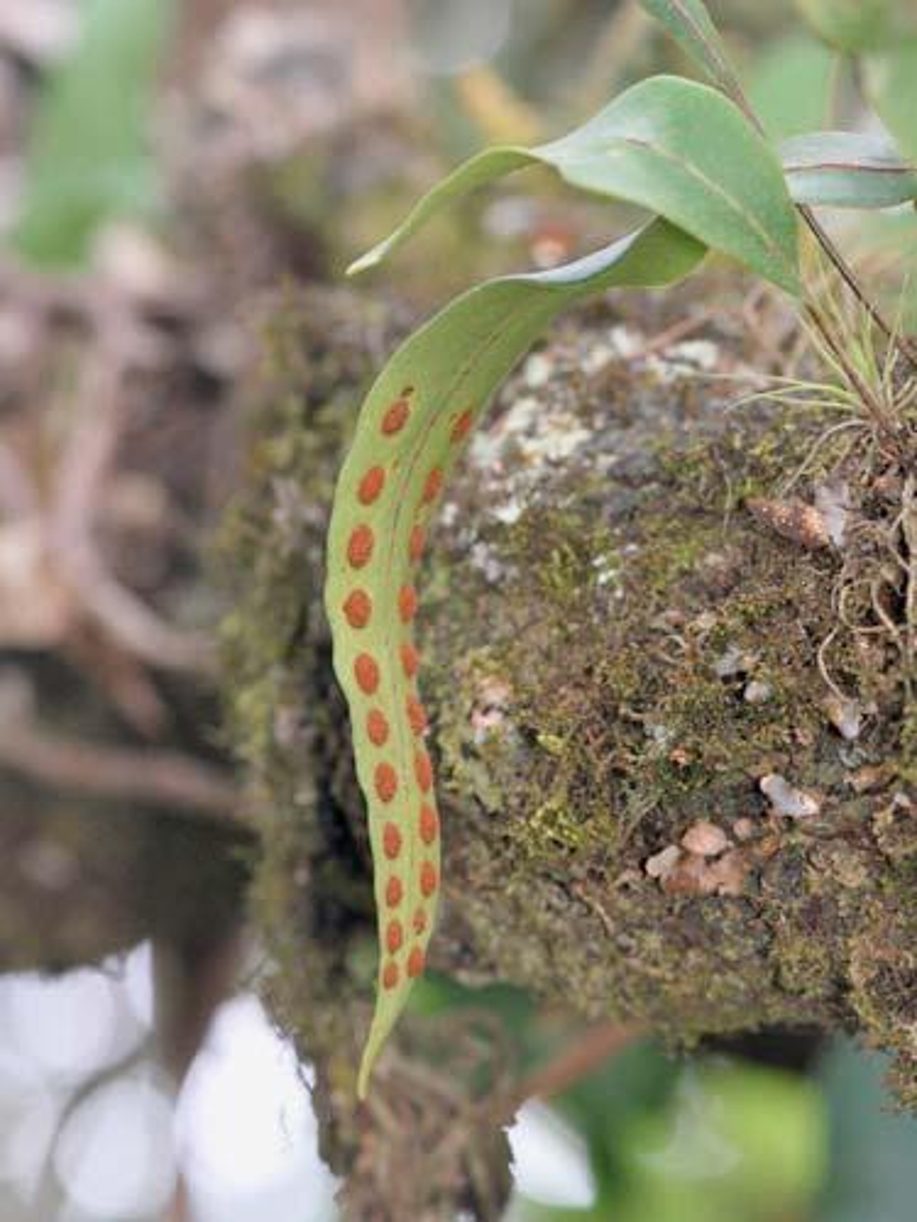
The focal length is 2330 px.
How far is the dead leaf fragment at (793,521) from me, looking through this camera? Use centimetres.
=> The depth is 28.2 cm.
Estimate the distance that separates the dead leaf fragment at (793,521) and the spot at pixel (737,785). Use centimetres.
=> It's about 3.3 cm.
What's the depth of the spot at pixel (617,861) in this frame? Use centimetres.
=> 28.8 cm or so.
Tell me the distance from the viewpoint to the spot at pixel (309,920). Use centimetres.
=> About 35.1 cm.
